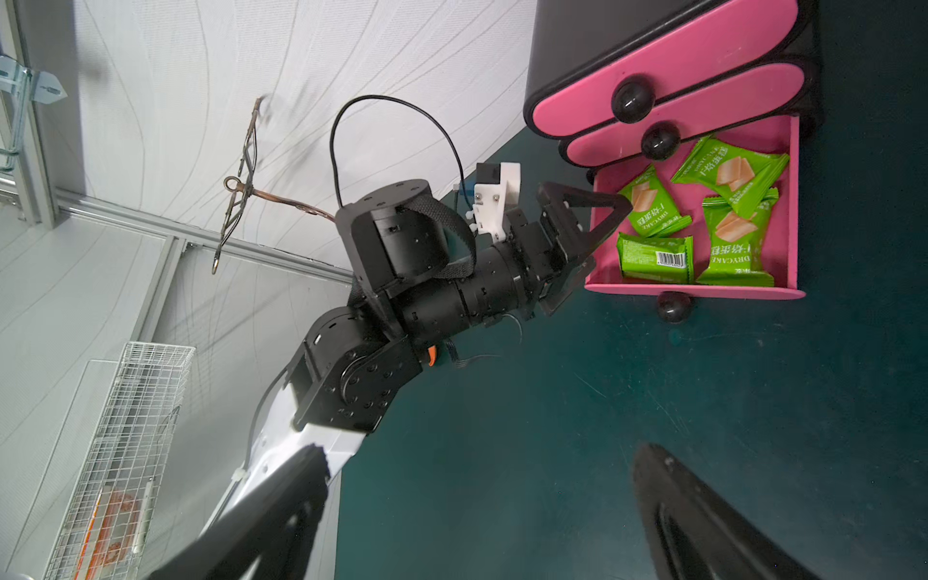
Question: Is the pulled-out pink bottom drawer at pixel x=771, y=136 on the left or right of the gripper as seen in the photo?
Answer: In this image, the pulled-out pink bottom drawer sits on the gripper's right.

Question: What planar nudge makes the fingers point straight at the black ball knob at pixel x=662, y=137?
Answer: Lining up the fingers on the black ball knob at pixel x=662, y=137 means moving them 160 millimeters to the right and 67 millimeters up.

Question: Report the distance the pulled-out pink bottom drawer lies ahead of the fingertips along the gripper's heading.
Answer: The forward offset of the pulled-out pink bottom drawer from the gripper's fingertips along the gripper's axis is 260 millimeters.

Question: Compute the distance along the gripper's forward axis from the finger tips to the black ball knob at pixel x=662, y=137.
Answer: Only counting the approach direction, the black ball knob at pixel x=662, y=137 is forward of the fingertip plane by 239 millimeters.

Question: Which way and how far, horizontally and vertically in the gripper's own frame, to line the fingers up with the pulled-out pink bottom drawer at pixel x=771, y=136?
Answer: In the end effector's frame, pointing the fingers straight at the pulled-out pink bottom drawer at pixel x=771, y=136 calls for a shift of 270 millimeters to the right and 68 millimeters up.

